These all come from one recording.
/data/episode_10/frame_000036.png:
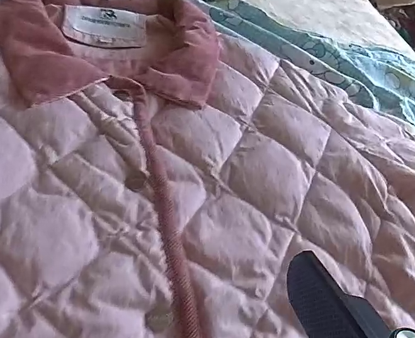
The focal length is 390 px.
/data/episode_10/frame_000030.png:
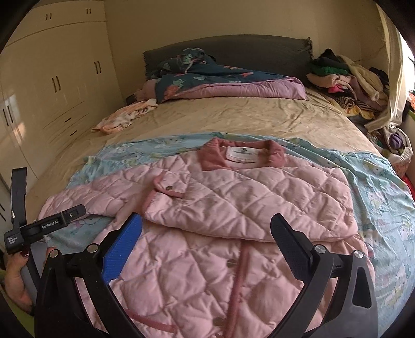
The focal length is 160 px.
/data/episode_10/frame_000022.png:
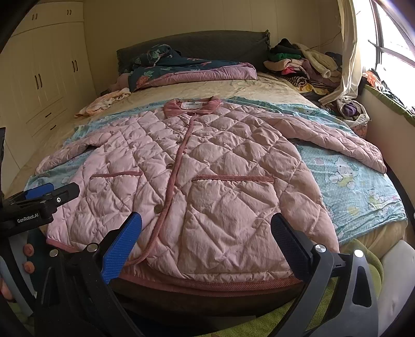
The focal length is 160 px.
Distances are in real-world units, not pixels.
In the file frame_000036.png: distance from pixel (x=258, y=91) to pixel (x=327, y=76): 17.8 cm.
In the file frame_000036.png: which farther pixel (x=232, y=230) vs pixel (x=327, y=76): Pixel (x=327, y=76).
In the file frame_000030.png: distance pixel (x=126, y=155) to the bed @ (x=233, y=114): 53.9 cm.
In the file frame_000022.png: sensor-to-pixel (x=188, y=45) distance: 157.9 cm.
